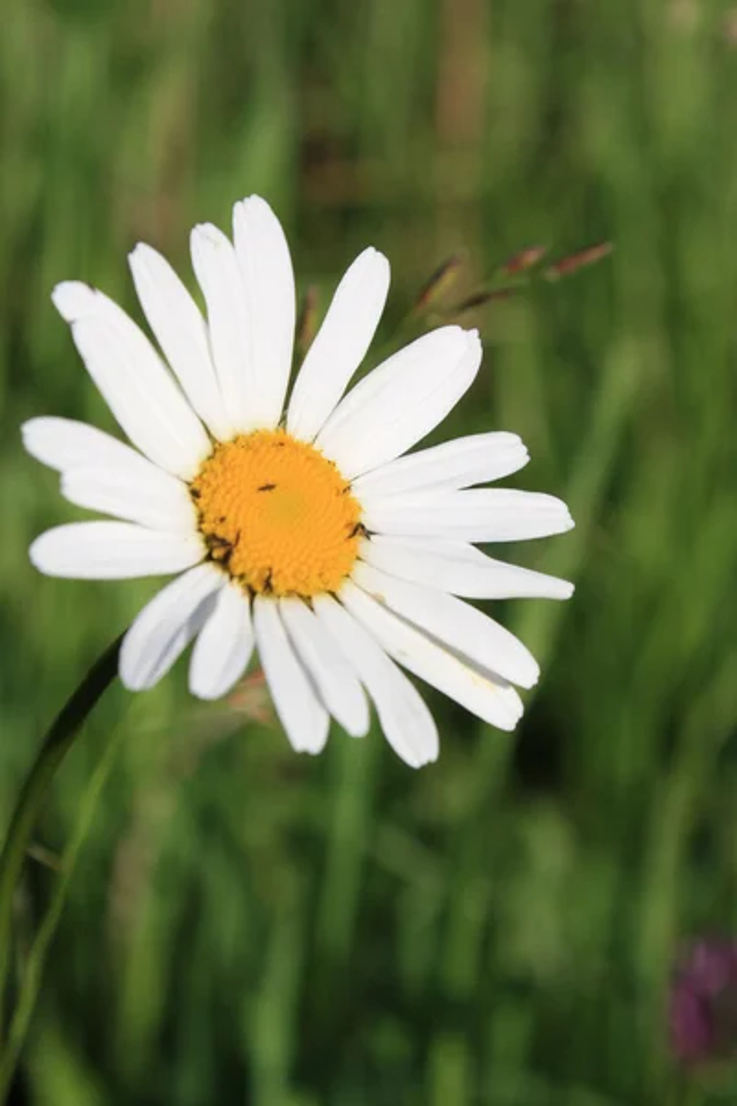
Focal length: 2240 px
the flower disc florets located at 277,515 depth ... 170 millimeters
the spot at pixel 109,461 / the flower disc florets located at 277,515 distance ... 18 millimeters
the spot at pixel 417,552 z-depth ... 173 millimeters
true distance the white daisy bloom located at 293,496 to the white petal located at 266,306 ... 15 millimeters
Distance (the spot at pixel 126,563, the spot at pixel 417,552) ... 27 millimeters
